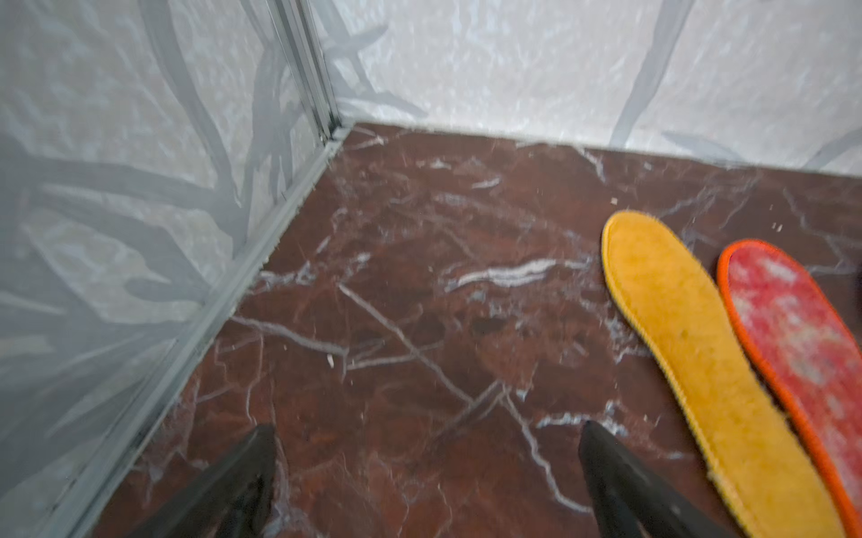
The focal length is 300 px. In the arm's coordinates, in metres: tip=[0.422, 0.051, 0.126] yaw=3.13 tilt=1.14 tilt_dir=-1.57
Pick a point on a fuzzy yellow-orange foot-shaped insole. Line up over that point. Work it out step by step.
Fuzzy yellow-orange foot-shaped insole: pixel (767, 483)
Going straight down, the gripper lands at: (435, 477)
Error right in the picture: about 0.184 m
Error up in the picture: about -0.005 m
Picture right, in the arm's axes = (cos(yaw), sin(yaw)) = (cos(3.13), sin(3.13)) = (-1.000, 0.012)
Picture up, in the arm's axes = (-sin(yaw), cos(yaw)) = (-0.012, -1.000)
Move = error right * picture right + error up * picture up = 0.184 * (-1.000, 0.012) + (-0.005) * (-0.012, -1.000) = (-0.184, 0.007) m
Target = tip + move = (0.422, 0.051) + (-0.184, 0.007) = (0.238, 0.058) m
Distance to move = sqrt((-0.184)^2 + 0.007^2) = 0.184 m
Lined up before the move (within 0.02 m)? 0.184 >= 0.02, so no
